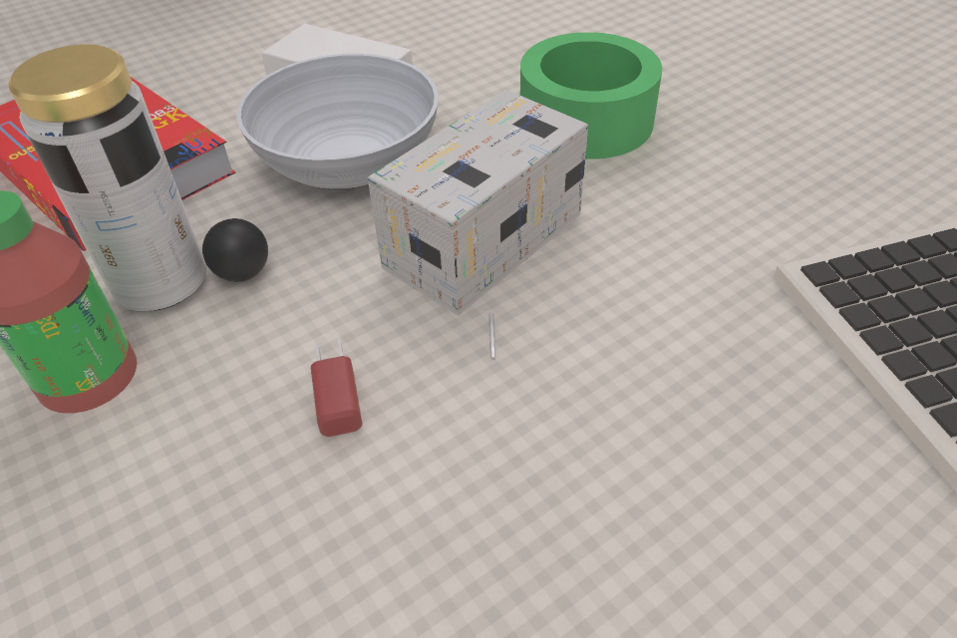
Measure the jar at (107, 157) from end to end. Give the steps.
True size ≈ 15.2 cm
Edge pixels: (51, 50), (181, 300)
Size in pixels = √((181 − 51)² + (300 − 50)²) = 282 px
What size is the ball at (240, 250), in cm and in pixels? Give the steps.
True size ≈ 3.8 cm
Edge pixels: (202, 250), (267, 250)
Size in pixels = 267 − 202 = 65 px
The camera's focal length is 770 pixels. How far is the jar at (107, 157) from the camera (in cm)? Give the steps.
Distance = focal length × true size / size in pixels = 770 × 15.2 / 282 = 41.5 cm
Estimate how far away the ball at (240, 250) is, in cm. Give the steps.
Distance = focal length × true size / size in pixels = 770 × 3.8 / 65 = 45.0 cm
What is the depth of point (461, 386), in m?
0.434
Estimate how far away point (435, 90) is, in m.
0.559
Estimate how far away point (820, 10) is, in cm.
74.0
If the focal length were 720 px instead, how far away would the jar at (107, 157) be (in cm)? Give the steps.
Distance = focal length × true size / size in pixels = 720 × 15.2 / 282 = 38.8 cm
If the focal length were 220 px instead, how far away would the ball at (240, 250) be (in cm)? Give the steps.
Distance = focal length × true size / size in pixels = 220 × 3.8 / 65 = 12.9 cm
